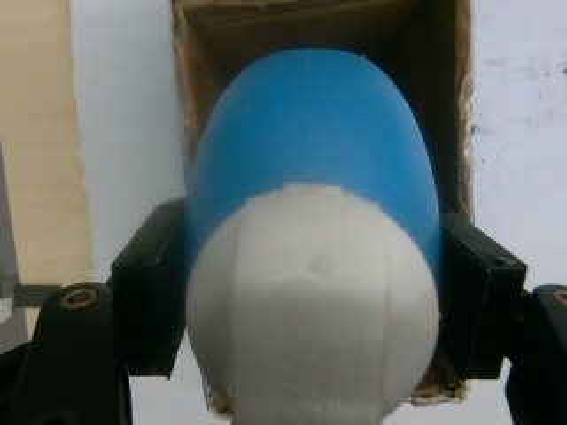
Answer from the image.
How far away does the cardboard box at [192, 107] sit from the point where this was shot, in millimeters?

134 mm.

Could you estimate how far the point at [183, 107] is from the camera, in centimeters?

13.2 cm.

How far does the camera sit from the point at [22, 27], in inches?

12.1 in.

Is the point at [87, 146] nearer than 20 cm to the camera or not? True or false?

False.

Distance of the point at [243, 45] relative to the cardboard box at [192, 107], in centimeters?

4.7 cm.

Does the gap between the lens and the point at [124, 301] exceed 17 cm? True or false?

False.

